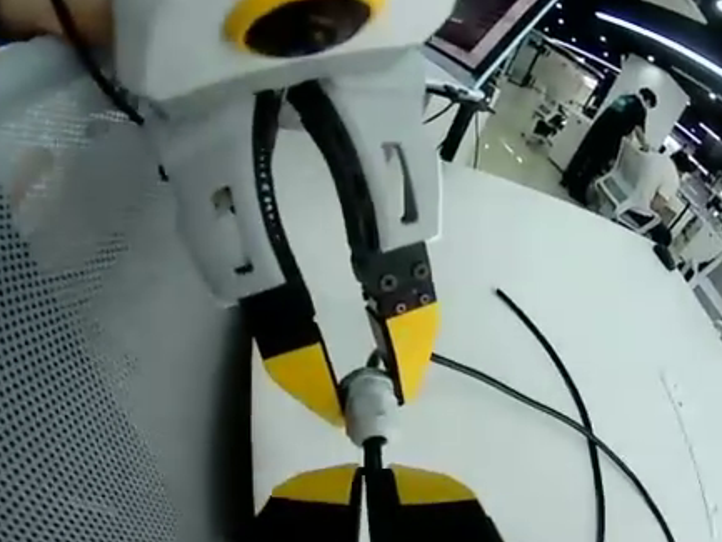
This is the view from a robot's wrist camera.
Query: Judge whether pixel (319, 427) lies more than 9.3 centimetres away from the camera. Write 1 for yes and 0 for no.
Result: 1
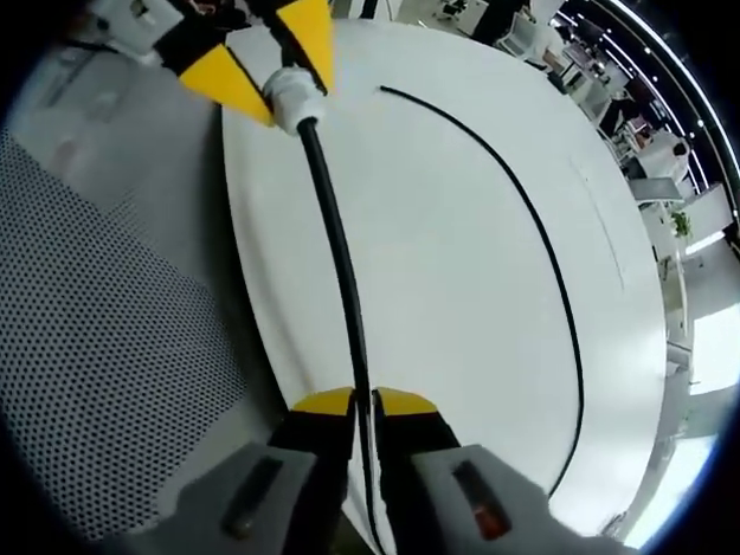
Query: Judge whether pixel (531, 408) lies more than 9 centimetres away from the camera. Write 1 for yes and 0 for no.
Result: 1
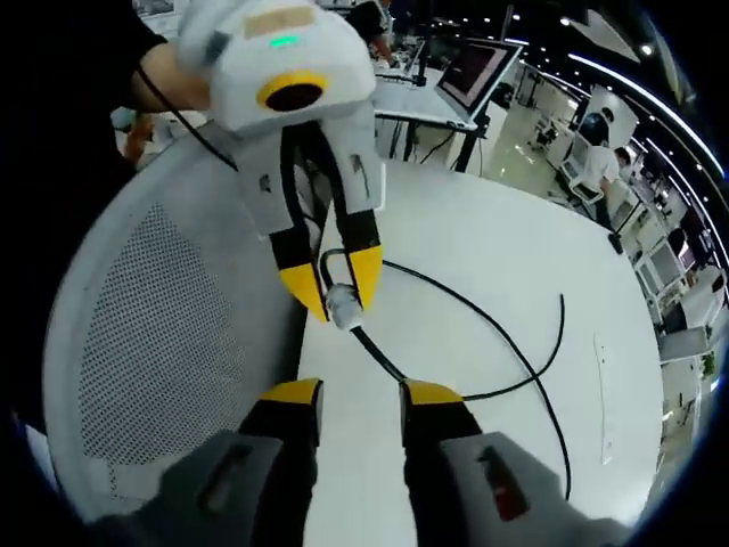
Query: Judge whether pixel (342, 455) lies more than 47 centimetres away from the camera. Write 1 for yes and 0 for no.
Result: 0
